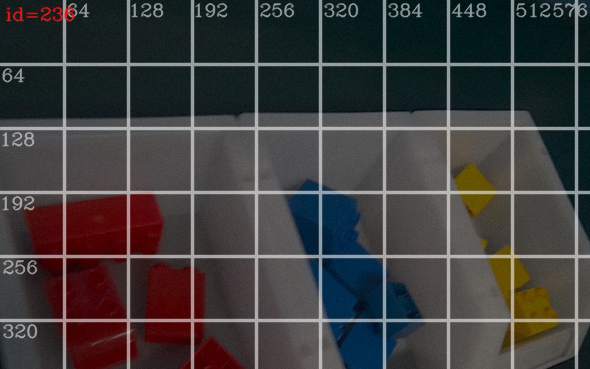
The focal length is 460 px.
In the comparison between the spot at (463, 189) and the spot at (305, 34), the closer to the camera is the spot at (463, 189).
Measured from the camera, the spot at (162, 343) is 26 cm away.
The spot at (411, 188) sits 30 cm from the camera.
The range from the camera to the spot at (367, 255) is 32 cm.
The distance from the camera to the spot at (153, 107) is 34 cm.
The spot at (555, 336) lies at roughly 31 cm from the camera.
